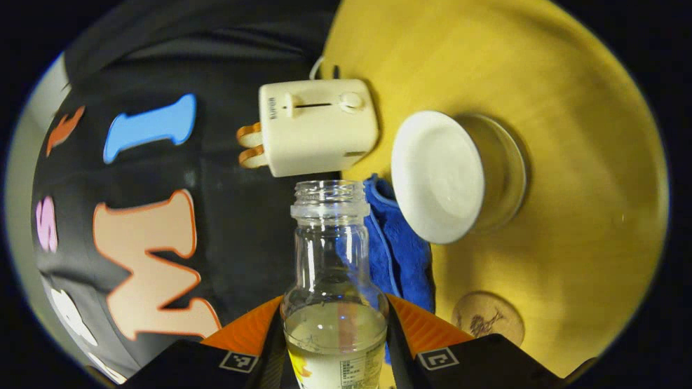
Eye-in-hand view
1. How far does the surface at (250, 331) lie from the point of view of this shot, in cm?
8 cm.
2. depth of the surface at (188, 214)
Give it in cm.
38 cm.
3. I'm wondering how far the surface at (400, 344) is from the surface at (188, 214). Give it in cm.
46 cm.
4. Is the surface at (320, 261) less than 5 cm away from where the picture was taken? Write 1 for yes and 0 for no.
0
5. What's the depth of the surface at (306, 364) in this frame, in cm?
8 cm.
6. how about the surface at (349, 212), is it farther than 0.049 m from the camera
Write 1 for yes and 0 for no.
1
